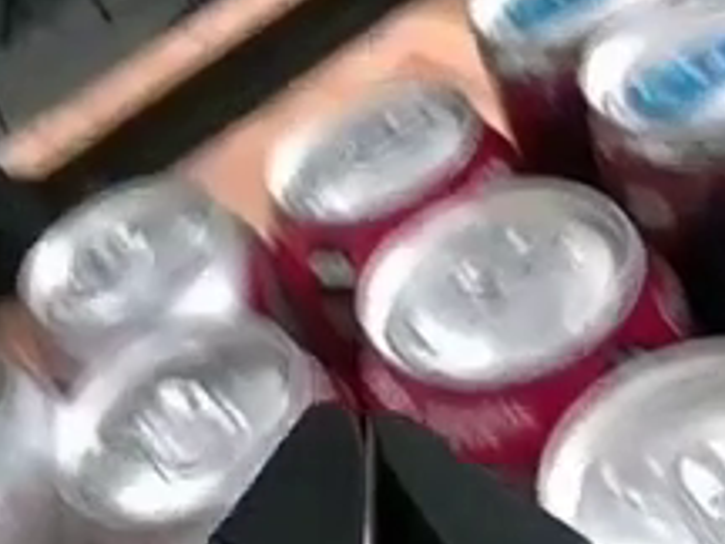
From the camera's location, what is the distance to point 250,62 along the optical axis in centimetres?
72.0

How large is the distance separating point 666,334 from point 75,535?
0.117 m

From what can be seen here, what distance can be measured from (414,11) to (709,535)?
1.948ft

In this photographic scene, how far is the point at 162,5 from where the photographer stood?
331.7 centimetres

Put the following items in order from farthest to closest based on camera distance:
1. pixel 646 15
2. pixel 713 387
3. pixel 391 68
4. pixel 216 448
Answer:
pixel 391 68 > pixel 646 15 > pixel 216 448 > pixel 713 387

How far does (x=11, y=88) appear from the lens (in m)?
3.260

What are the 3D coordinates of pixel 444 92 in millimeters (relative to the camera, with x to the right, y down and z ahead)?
(20, -44, 270)

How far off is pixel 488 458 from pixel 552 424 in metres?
0.013

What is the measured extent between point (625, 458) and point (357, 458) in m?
0.088

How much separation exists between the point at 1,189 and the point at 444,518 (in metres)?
0.612

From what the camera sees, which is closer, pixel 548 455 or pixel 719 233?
pixel 548 455

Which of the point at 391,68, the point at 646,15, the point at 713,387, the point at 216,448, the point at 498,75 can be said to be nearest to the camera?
the point at 713,387

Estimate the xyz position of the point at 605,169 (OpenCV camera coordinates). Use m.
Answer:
(0.049, -0.021, 0.226)

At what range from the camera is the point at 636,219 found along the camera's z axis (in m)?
0.223

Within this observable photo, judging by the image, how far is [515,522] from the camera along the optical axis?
7.9 centimetres

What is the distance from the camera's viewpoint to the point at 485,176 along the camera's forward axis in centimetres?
24.8

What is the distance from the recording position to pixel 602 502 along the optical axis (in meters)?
0.163

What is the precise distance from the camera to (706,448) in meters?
0.164

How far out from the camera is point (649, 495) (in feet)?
0.530

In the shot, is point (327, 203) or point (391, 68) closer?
point (327, 203)

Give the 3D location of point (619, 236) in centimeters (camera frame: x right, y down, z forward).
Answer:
(4.7, -0.7, 20.7)

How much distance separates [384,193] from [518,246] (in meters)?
0.044

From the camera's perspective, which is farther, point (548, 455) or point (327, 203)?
point (327, 203)
